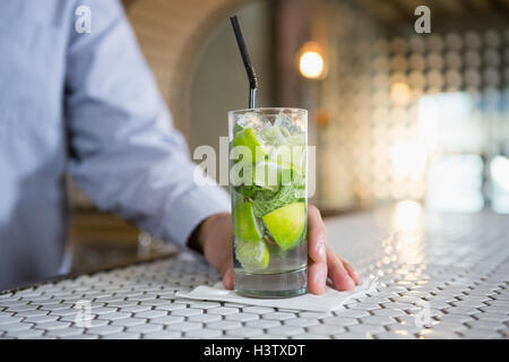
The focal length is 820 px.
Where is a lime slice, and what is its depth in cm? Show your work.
Position in the image: (286, 224)
Opposite edges: (278, 244), (295, 203)
Span in pixels = √((295 − 278)² + (244 − 203)²) = 44 px
Physical span ≈ 3.6 cm
Distance from the camera = focal length × physical span / span in pixels = 820 × 3.6 / 44 = 67.1 cm
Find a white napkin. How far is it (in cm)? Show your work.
Position in the image: (292, 302)
Opposite edges: (177, 295), (373, 289)
Span in pixels = √((373 − 177)² + (295 − 289)²) = 196 px
Physical span ≈ 15.4 cm
Distance from the camera = focal length × physical span / span in pixels = 820 × 15.4 / 196 = 64.4 cm
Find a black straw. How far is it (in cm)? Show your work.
Position in the image: (246, 62)
Opposite edges: (234, 16), (256, 105)
Span in pixels = √((256 − 234)² + (105 − 16)²) = 92 px
Physical span ≈ 7.7 cm
Distance from the camera = focal length × physical span / span in pixels = 820 × 7.7 / 92 = 68.6 cm
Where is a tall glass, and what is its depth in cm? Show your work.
Position in the image: (269, 200)
Opposite edges: (267, 110), (272, 295)
Span in pixels = √((272 − 267)² + (295 − 110)²) = 185 px
Physical span ≈ 14.7 cm
Distance from the camera = focal length × physical span / span in pixels = 820 × 14.7 / 185 = 65.2 cm
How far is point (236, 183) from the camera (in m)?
0.66
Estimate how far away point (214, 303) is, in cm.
65.0
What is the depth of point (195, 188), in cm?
88.5
